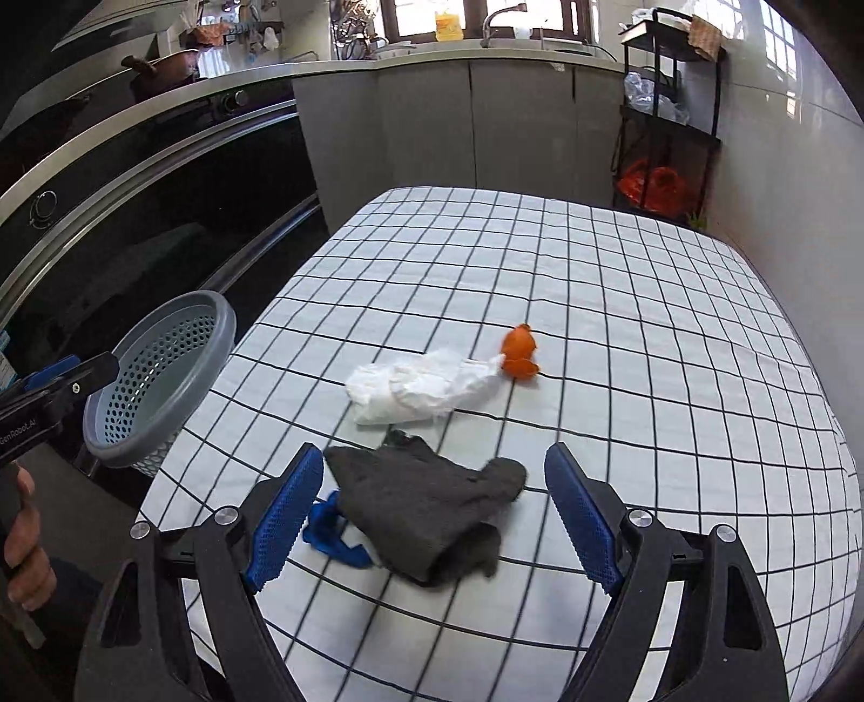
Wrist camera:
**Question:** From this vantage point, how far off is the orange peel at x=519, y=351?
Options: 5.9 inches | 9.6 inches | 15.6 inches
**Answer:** 9.6 inches

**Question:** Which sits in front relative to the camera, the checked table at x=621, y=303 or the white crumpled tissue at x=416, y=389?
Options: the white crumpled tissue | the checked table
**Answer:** the white crumpled tissue

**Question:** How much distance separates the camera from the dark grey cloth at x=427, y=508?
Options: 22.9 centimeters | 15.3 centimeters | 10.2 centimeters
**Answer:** 15.3 centimeters

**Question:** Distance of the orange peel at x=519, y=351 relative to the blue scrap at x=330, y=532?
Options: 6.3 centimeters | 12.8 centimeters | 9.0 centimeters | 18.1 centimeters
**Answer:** 18.1 centimeters

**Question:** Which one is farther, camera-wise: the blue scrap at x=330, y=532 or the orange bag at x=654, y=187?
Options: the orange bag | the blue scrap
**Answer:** the orange bag

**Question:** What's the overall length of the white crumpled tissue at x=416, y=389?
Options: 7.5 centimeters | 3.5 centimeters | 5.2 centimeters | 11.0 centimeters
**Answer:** 11.0 centimeters

